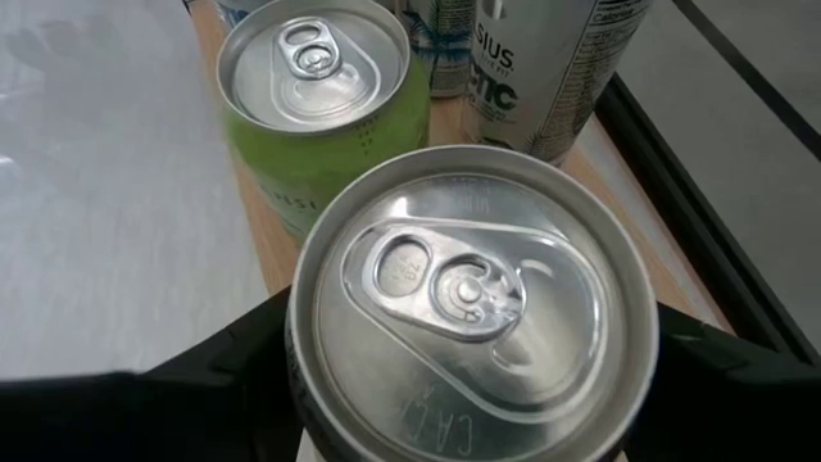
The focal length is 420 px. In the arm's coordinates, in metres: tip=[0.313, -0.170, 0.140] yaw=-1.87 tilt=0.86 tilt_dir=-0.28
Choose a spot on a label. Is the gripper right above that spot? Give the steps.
Label: at (438, 19)
Spot straight below the gripper: (451, 302)
Gap right in the image ≈ 0.002 m
Gap up in the image ≈ 0.163 m
Image right, in the arm's axes = (cos(yaw), sin(yaw)) = (cos(-1.87), sin(-1.87)) = (-0.295, -0.956)
Image up, in the arm's axes = (-sin(yaw), cos(yaw)) = (0.956, -0.295)
Move = gap right × image right + gap up × image up = 0.002 × (-0.295, -0.956) + 0.163 × (0.956, -0.295) = (0.155, -0.050) m
Target = tip + move = (0.313, -0.170) + (0.155, -0.050) = (0.468, -0.220) m
Distance to move = √(0.155² + (-0.050)²) = 0.163 m
Lined up (within 0.02 m)? 0.163 ≥ 0.02, so no
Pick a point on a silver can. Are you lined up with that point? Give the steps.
Silver can: at (536, 84)
Spot straight below the gripper: (451, 302)
Gap right in the image ≈ 0.035 m
Gap up in the image ≈ 0.086 m
Image right, in the arm's axes = (cos(yaw), sin(yaw)) = (cos(-1.87), sin(-1.87)) = (-0.295, -0.956)
Image up, in the arm's axes = (-sin(yaw), cos(yaw)) = (0.956, -0.295)
Move = gap right × image right + gap up × image up = 0.035 × (-0.295, -0.956) + 0.086 × (0.956, -0.295) = (0.072, -0.059) m
Target = tip + move = (0.313, -0.170) + (0.072, -0.059) = (0.385, -0.229) m
Distance to move = √(0.072² + (-0.059)²) = 0.093 m
Lined up (within 0.02 m)? 0.093 ≥ 0.02, so no
